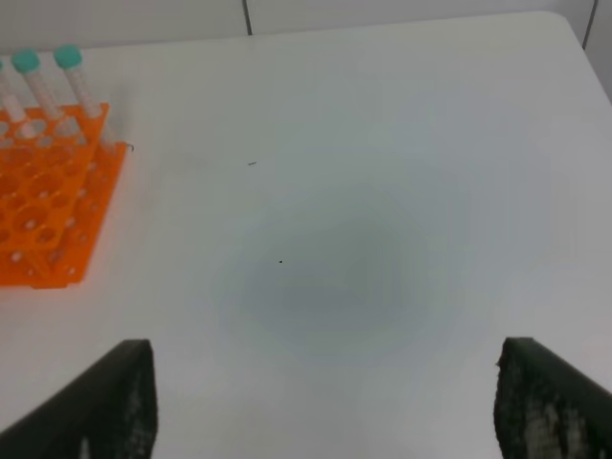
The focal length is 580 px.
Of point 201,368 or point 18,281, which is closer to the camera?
point 201,368

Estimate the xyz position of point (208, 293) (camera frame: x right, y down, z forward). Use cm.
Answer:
(-7.8, 4.9, 45.9)

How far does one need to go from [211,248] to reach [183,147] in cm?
13.7

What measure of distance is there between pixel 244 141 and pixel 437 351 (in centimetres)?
28.5

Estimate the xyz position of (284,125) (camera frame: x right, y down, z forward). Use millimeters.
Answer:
(-24, -106, 587)

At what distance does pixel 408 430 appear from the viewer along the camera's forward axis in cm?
37.6

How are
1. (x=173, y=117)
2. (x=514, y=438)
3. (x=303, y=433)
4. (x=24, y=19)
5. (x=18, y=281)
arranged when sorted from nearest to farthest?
(x=514, y=438)
(x=303, y=433)
(x=18, y=281)
(x=173, y=117)
(x=24, y=19)

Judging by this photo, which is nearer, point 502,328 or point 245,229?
point 502,328

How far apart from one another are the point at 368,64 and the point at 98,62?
0.32m

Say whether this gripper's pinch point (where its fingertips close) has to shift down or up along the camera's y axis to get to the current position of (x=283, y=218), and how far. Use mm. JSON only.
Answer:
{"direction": "up", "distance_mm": 40}

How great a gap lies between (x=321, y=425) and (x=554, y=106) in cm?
39.0

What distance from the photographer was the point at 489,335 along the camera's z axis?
0.42 meters

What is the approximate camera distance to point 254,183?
0.54 m

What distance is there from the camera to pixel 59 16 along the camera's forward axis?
2.231 ft

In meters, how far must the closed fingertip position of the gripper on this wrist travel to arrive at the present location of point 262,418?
0.29

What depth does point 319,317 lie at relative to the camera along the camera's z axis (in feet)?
1.43

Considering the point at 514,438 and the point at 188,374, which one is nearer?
the point at 514,438

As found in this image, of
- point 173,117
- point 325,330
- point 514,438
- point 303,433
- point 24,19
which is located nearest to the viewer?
point 514,438

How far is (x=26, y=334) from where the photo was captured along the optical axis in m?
0.45

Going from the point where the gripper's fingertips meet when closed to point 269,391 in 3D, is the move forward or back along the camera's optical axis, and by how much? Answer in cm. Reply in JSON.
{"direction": "forward", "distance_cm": 28.0}

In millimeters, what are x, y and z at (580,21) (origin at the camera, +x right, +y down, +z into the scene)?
(321, -247, 693)

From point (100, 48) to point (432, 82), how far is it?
0.40 metres

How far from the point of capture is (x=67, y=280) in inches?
18.61

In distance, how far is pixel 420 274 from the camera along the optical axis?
454 mm

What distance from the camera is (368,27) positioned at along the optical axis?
0.69m

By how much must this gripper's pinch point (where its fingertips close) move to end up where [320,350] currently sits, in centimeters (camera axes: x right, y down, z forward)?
(0.6, 5.6, 29.8)

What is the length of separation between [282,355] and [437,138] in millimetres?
266
